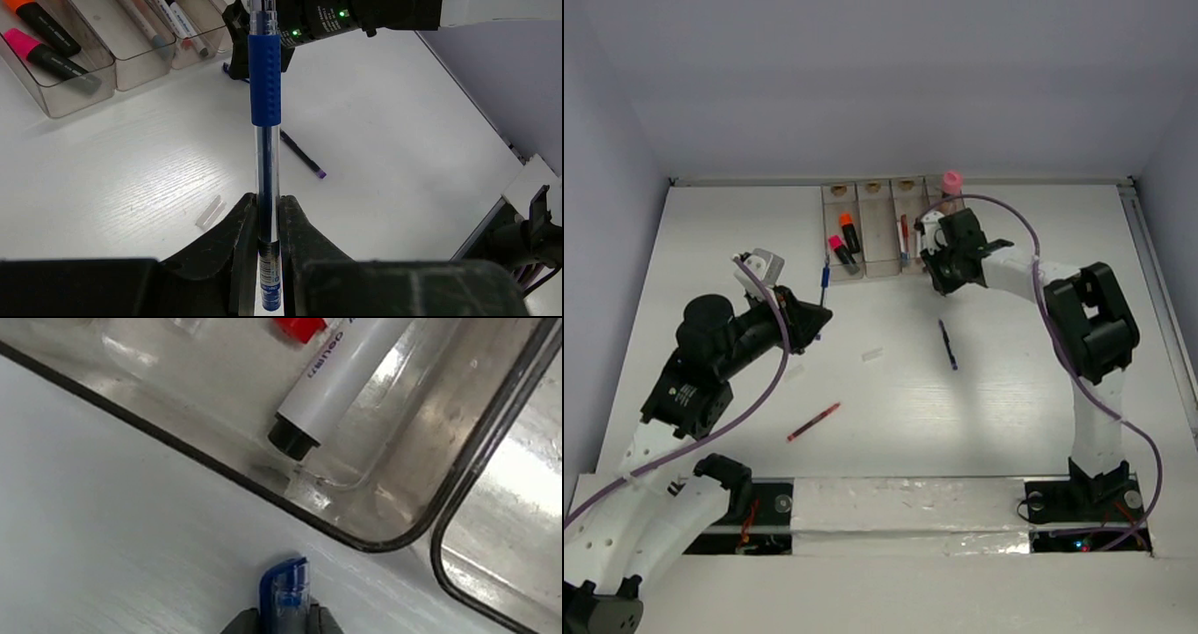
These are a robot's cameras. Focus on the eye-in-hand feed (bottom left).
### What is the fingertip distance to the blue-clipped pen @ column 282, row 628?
Distance is 0.1 in.

